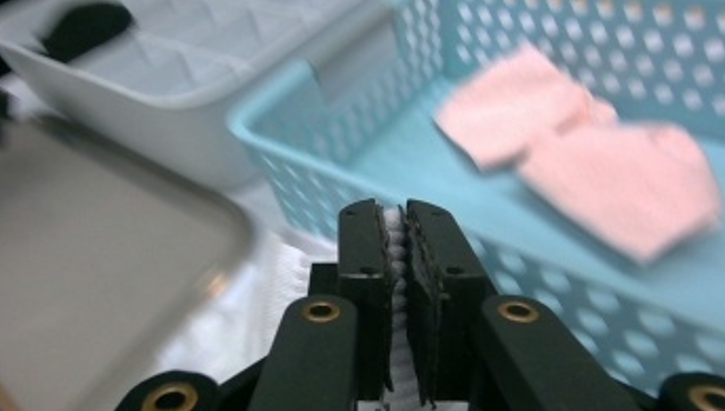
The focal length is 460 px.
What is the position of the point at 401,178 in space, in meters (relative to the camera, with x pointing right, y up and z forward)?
(0.025, 0.017, 0.293)

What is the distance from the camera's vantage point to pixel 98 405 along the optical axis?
0.699 feet

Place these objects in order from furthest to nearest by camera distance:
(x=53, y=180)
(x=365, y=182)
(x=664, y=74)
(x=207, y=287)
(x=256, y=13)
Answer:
(x=256, y=13) > (x=53, y=180) > (x=664, y=74) > (x=207, y=287) > (x=365, y=182)

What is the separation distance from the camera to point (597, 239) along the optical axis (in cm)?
24.1

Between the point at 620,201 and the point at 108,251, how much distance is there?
0.297m

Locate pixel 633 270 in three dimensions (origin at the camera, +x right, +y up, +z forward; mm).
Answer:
(133, -32, 226)

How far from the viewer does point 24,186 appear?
1.139 ft

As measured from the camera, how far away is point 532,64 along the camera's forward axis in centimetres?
30.3

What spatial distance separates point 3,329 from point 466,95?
1.048 feet

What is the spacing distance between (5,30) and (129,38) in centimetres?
12.7

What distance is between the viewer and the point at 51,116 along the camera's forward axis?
41.1cm

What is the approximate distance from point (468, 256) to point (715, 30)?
0.257 metres

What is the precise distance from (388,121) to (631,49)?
0.504ft

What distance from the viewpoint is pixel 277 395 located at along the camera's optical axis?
0.177ft

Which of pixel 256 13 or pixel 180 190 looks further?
pixel 256 13

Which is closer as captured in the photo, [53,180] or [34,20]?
[53,180]

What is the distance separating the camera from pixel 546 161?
0.260 metres

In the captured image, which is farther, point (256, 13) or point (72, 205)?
point (256, 13)

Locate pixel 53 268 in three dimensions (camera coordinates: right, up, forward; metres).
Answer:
(-0.196, -0.040, 0.283)

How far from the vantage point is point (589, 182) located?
24.1 centimetres

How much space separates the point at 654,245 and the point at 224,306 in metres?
0.216

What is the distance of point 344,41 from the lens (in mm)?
265

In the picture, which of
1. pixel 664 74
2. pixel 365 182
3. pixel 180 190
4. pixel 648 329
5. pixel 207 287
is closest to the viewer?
pixel 648 329
